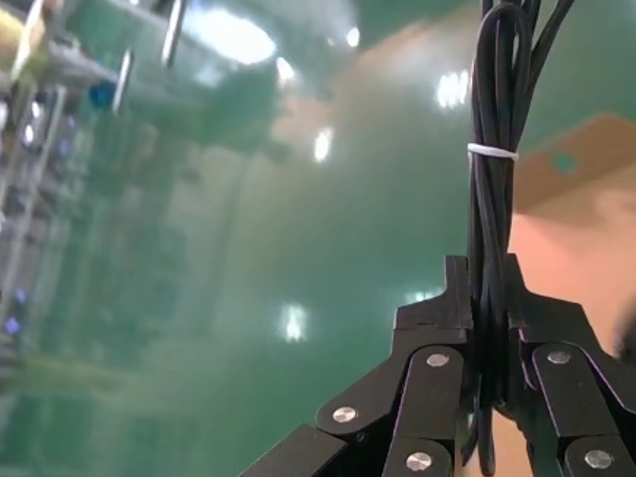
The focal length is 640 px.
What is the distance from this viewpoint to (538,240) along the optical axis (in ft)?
1.539

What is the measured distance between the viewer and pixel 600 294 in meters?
0.405

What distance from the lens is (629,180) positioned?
407 mm

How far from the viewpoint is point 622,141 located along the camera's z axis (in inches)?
15.54

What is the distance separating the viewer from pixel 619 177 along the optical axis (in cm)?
41.5
